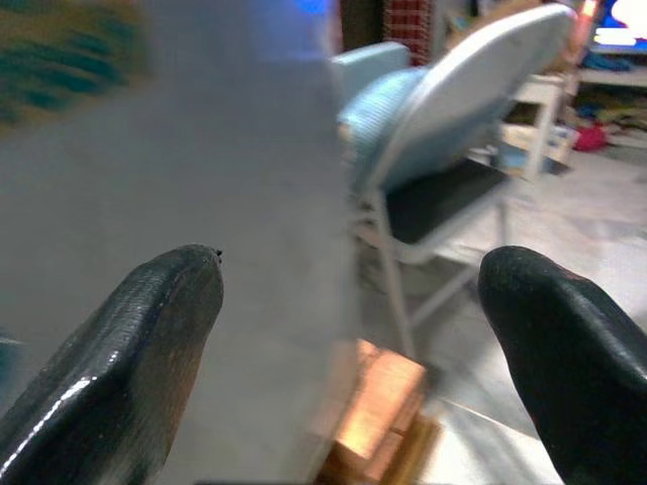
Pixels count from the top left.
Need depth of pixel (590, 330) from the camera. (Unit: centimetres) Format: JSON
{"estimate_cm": 6.5}
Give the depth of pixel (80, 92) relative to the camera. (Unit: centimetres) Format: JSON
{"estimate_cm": 20.2}
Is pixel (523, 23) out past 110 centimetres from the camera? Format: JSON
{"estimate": false}
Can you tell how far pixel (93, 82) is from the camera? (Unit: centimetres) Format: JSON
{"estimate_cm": 20.6}
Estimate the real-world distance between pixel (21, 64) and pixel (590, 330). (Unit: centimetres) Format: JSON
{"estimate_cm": 22.7}
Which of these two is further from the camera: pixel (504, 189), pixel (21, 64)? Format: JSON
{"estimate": "pixel (504, 189)"}
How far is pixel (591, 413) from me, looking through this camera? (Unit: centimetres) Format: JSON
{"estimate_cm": 6.5}
